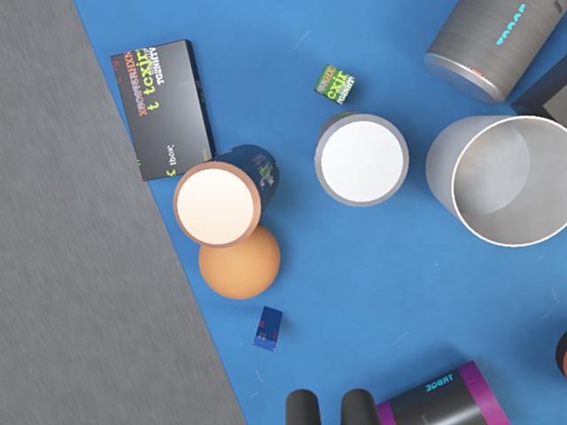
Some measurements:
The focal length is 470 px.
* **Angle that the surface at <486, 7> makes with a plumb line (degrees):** 56
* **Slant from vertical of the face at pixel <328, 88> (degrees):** 90
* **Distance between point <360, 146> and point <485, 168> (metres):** 0.171
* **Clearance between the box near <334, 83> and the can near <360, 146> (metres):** 0.006
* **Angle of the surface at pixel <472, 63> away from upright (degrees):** 78
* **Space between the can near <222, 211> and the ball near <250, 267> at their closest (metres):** 0.005
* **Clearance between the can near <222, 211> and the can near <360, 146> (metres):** 0.036
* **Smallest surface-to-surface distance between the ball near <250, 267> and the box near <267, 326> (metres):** 0.025
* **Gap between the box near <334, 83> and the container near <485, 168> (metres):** 0.082
